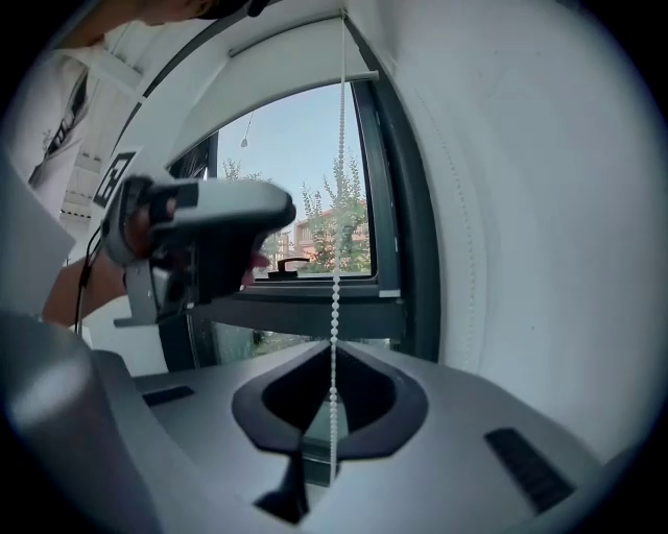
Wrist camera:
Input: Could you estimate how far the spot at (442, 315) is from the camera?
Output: 6.9 inches.
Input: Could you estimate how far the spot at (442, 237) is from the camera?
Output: 6.8 inches.
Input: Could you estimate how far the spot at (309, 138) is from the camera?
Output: 17.7 inches.
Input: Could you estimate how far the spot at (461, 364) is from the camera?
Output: 4.7 inches.
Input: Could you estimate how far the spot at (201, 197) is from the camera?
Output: 3.1 inches.
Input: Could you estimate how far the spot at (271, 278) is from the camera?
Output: 21.6 inches.
